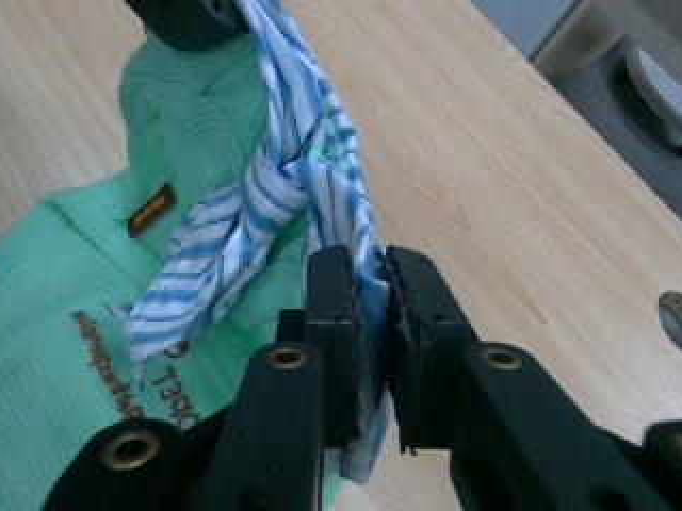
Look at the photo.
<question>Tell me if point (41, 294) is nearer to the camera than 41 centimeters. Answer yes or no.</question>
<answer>Yes</answer>
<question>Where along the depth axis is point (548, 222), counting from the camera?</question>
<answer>31.8 centimeters</answer>
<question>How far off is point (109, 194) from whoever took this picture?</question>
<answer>21.2 centimeters</answer>
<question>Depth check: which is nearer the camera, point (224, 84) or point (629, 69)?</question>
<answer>Point (224, 84)</answer>
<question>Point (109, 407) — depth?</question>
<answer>17.6 centimeters</answer>
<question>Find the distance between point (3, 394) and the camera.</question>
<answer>16.8 centimeters</answer>
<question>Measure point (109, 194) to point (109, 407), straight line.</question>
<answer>9.7 centimeters</answer>
